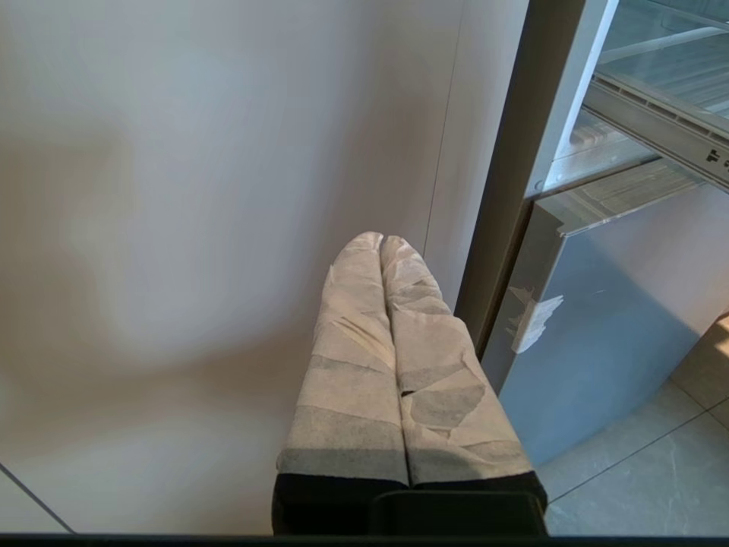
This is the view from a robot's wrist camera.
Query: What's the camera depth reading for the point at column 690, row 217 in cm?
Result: It's 62.9 centimeters away.
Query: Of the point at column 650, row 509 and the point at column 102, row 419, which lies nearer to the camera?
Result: The point at column 102, row 419.
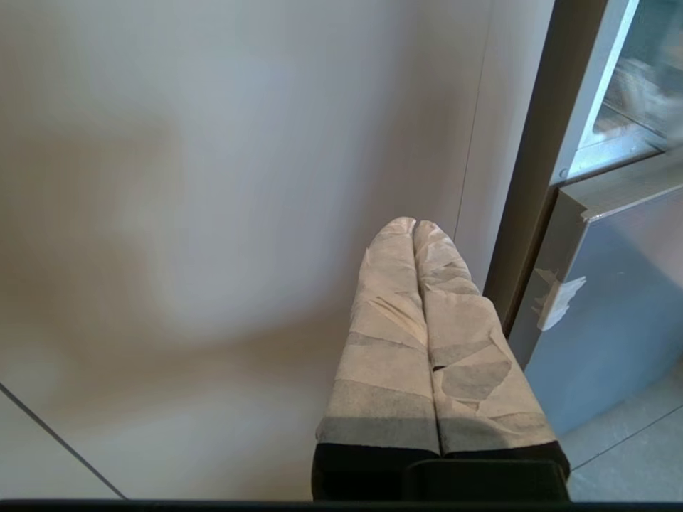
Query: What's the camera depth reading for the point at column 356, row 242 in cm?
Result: It's 46.9 centimeters away.
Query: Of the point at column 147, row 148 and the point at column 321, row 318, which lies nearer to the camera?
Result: The point at column 147, row 148.
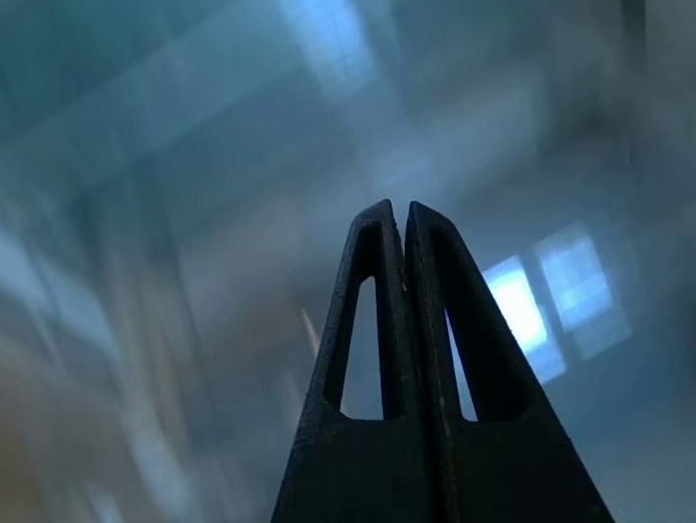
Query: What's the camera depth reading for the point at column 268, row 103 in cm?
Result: It's 50.9 centimeters away.
